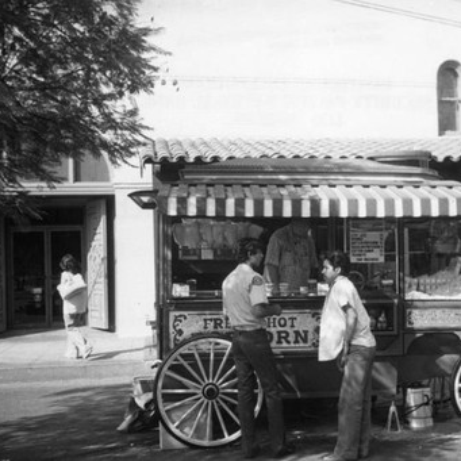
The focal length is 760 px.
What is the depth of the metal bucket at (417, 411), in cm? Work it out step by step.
Edge pixels: (418, 387), (420, 429)
Real span ≈ 41.1 cm
Span in pixels = √((420 - 418)² + (429 - 387)²) = 42 px
Distance = focal length · real span / span in pixels = 760 · 41.1 / 42 = 743.7 cm
